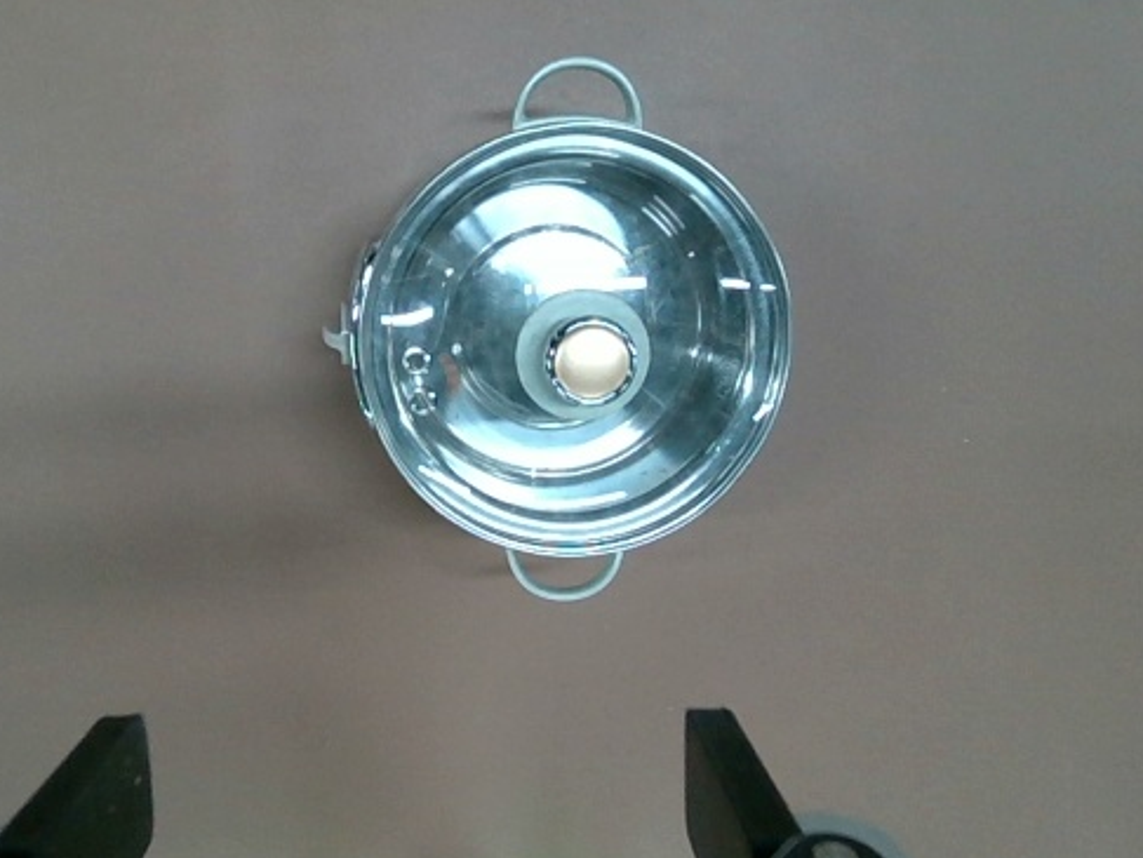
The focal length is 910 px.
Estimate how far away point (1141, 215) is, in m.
0.633
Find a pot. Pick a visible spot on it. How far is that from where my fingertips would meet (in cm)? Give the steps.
Where the fingertips would meet: pixel (418, 727), depth ≈ 16.4 cm
Pot: pixel (563, 339), depth ≈ 46.3 cm
Forward = object depth - fingertip depth = 46.3 - 16.4 = 29.9 cm
Right of the fingertips ≈ 5.4 cm
Down from the fingertips ≈ -8.8 cm
Total distance = sqrt(forward^2 + right^2 + down^2) = sqrt(29.9^2 + 5.4^2 + (-8.8)^2) = 31.6 cm
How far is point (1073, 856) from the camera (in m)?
0.724
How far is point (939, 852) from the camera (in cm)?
71.8
